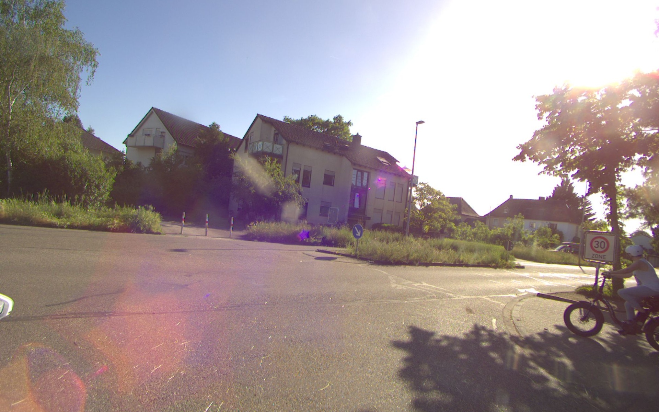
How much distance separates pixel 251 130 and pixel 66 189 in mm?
18377

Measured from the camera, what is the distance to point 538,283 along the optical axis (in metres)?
13.7

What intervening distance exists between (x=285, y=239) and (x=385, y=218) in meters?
17.8

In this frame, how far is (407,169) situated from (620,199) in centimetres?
2690

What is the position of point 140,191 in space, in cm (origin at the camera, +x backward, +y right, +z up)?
(-2622, -1473, 180)

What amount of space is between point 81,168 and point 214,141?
21.2 meters

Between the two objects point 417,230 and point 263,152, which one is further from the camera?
point 417,230

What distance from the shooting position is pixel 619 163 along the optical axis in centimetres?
969

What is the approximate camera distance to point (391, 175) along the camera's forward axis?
33662 mm

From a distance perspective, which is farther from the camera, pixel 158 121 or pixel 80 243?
pixel 158 121

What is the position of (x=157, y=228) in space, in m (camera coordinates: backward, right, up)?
(-14.15, -7.27, -0.54)

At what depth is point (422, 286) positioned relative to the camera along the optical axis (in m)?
9.29

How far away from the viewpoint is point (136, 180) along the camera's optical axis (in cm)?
2859

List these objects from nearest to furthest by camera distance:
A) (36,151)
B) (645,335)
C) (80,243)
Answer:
(645,335)
(80,243)
(36,151)

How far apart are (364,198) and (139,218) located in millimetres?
21863

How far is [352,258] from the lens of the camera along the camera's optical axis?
43.8ft

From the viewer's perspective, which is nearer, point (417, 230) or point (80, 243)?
point (80, 243)

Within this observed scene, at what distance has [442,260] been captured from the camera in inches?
616

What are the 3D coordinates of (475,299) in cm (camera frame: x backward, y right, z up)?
(-843, 360, -203)

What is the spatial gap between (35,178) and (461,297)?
1864 cm

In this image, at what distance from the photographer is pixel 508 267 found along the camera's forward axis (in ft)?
59.6

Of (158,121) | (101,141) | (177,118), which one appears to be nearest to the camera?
(158,121)

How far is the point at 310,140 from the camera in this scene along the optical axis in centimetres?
3099
